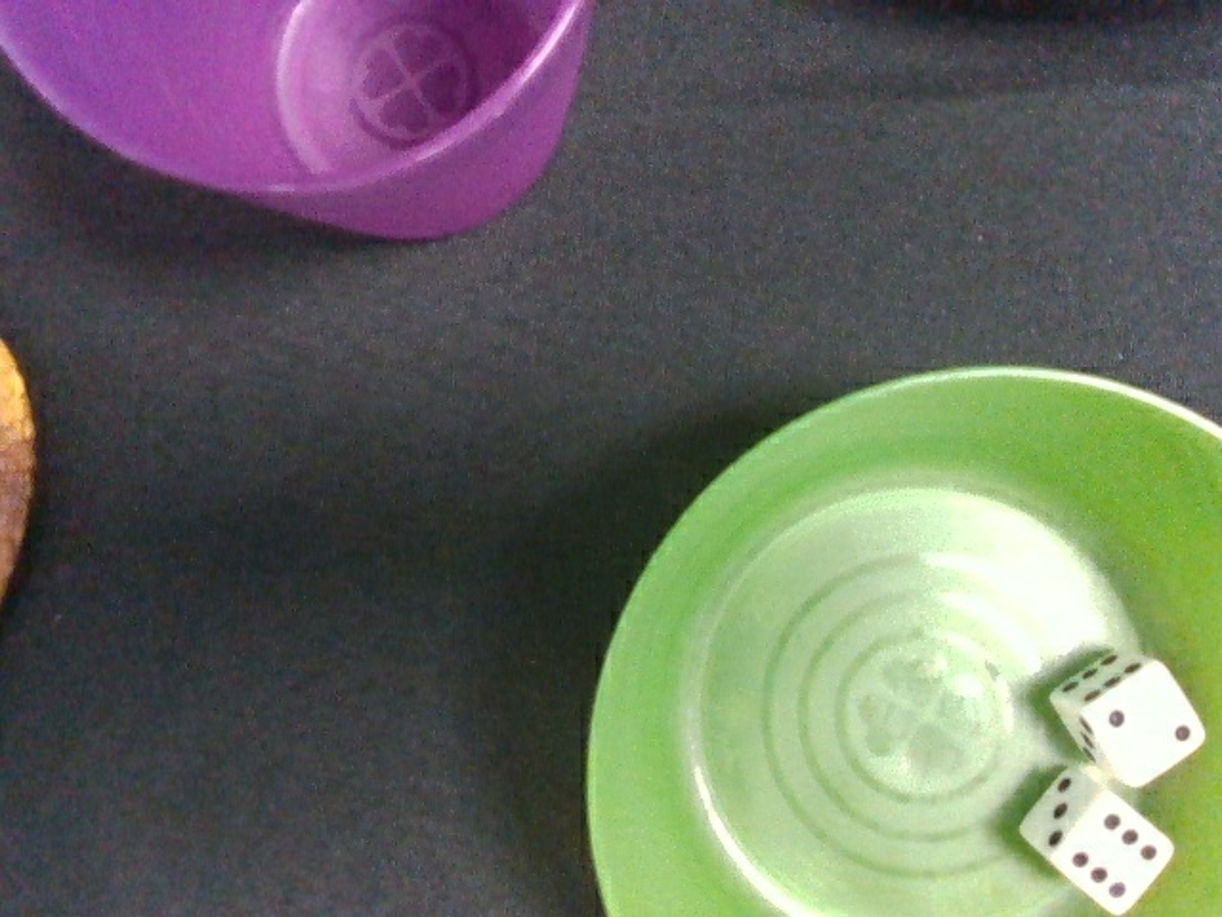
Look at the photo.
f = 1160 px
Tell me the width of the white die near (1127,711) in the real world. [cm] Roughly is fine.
2 cm

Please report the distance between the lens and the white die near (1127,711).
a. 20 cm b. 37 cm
a

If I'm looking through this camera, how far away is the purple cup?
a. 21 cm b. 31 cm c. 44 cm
a

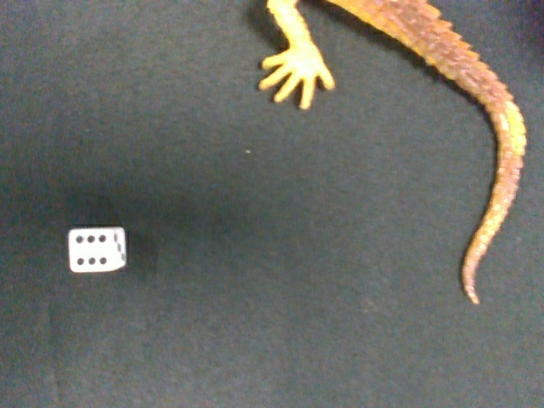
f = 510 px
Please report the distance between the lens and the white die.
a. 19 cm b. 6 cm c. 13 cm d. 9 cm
a

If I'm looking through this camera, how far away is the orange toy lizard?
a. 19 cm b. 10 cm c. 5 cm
a

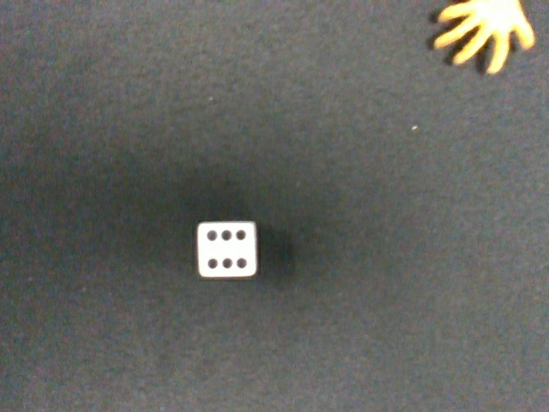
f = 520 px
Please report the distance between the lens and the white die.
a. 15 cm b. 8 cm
a

